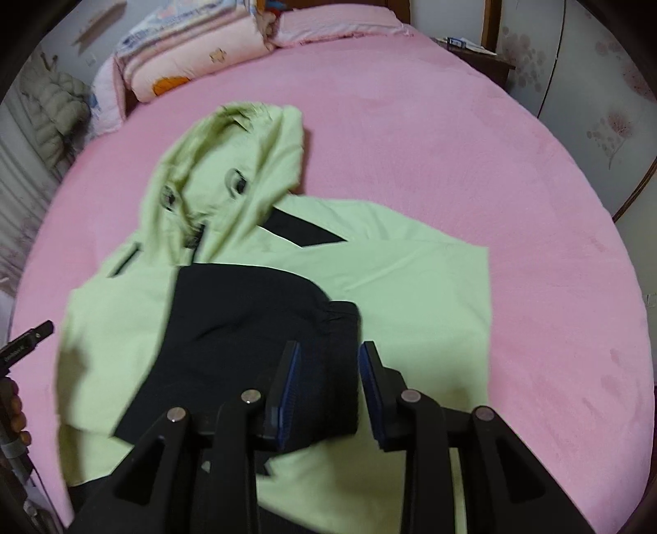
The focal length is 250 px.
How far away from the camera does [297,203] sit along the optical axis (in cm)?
24.7

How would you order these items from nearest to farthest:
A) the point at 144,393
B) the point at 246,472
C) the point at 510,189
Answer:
the point at 246,472 → the point at 144,393 → the point at 510,189

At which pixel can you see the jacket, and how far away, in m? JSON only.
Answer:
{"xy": [410, 279], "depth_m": 0.200}

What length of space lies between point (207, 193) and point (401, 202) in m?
0.227

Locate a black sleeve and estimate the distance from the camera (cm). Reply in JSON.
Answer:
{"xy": [255, 321], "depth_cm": 19.1}

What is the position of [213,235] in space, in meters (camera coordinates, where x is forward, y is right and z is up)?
(0.247, -0.128, 0.048)

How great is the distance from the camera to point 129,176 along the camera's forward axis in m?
0.374

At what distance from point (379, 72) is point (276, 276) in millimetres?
570

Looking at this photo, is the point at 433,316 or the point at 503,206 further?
the point at 503,206

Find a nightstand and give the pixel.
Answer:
(480, 58)

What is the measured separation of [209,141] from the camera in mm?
304

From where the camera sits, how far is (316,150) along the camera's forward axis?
0.306 metres

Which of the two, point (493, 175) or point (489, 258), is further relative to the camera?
point (493, 175)

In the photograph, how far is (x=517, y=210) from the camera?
23.1 cm

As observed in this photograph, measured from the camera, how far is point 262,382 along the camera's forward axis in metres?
0.086

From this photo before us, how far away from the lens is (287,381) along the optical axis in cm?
8.6

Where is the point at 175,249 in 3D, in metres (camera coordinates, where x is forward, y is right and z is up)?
(0.246, -0.180, 0.035)

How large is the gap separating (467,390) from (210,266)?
239 millimetres

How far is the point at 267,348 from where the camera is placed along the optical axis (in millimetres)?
183

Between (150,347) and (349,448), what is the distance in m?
0.203
